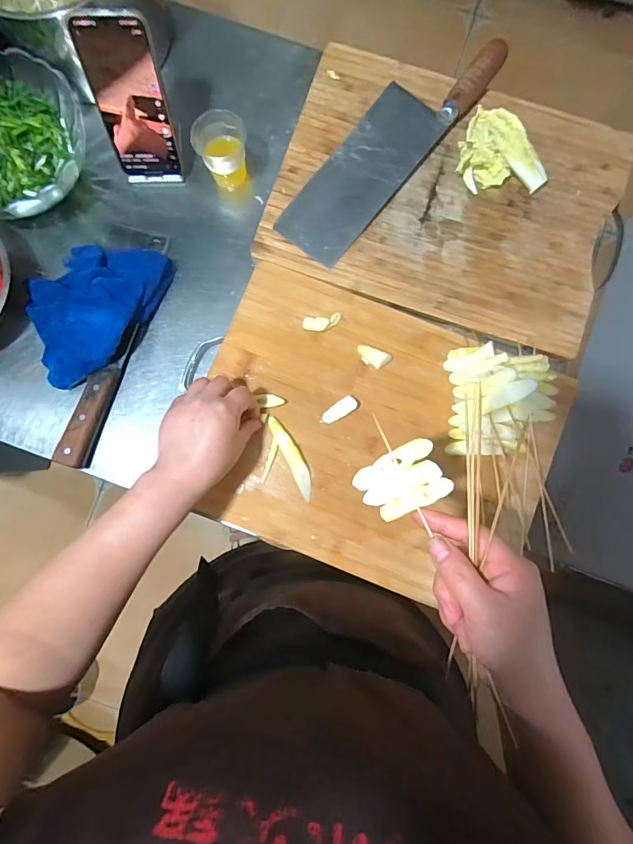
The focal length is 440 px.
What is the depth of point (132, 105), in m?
0.470
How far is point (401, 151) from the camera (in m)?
0.498
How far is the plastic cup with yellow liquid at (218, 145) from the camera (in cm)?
51.5
